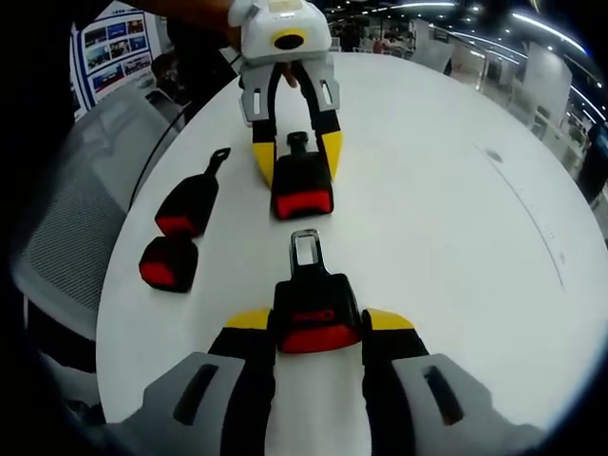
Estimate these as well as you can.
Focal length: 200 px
- Need depth of the spot at (423, 96) from the camera. (Unit: millimeters)
- 380 millimeters
- Please report the distance between the lens and the spot at (325, 345). (Unit: millimeters)
- 92 millimeters
- So how far away from us is the spot at (213, 219) in this picture? (Unit: millimeters)
- 178 millimeters
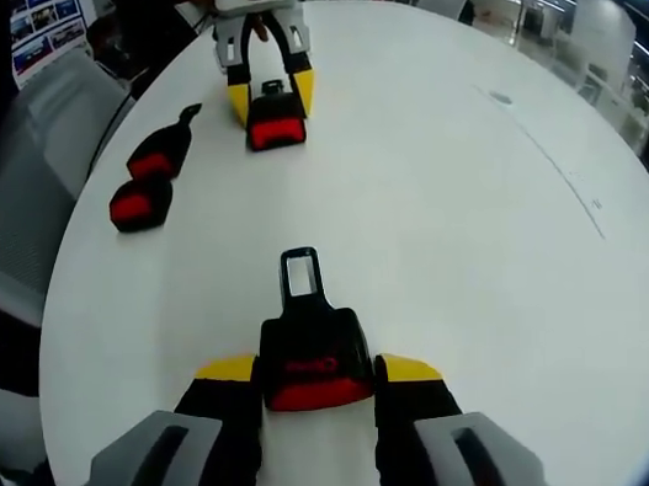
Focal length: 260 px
- Need depth of the spot at (345, 33) from the camera. (Unit: millimeters)
- 463 millimeters
- Please report the distance between the lens and the spot at (407, 177). (Unit: millimeters)
- 193 millimeters
- So how far away from us is the spot at (222, 374) in this picture? (Unit: millimeters)
- 85 millimeters
